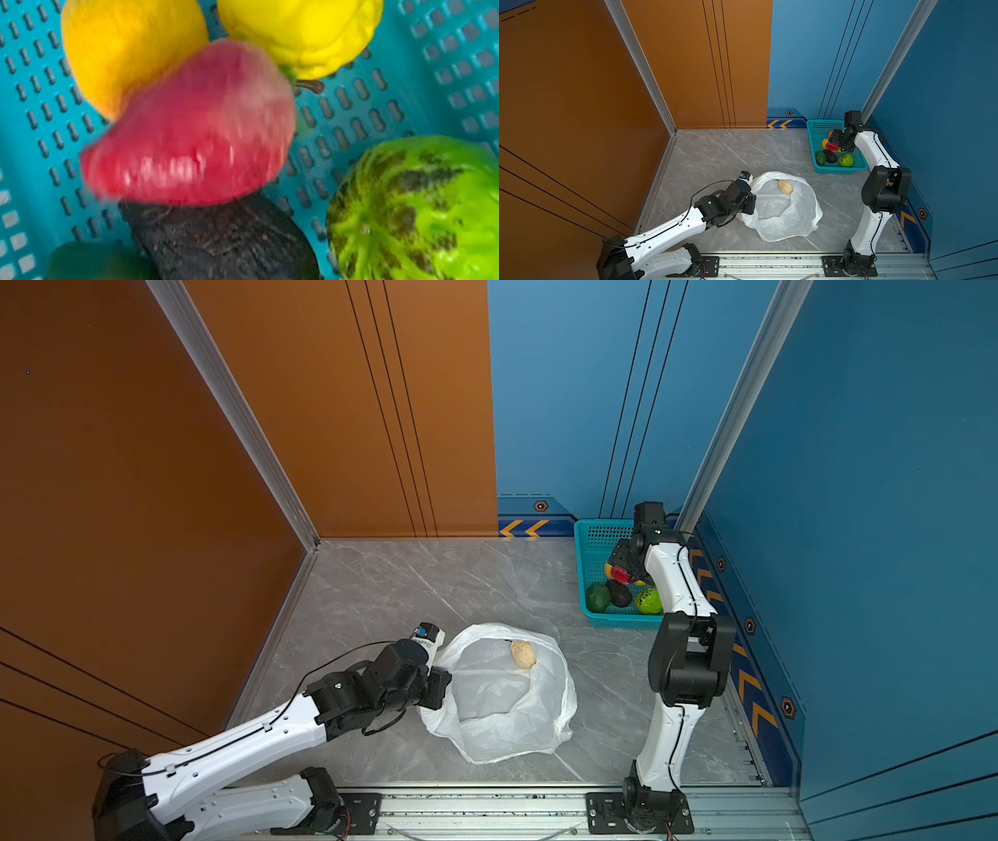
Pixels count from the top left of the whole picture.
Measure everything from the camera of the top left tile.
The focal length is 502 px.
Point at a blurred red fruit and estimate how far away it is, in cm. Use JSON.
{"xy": [191, 125], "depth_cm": 14.3}
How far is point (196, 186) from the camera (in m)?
0.14
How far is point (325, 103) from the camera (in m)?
0.24
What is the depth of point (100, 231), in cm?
25.0
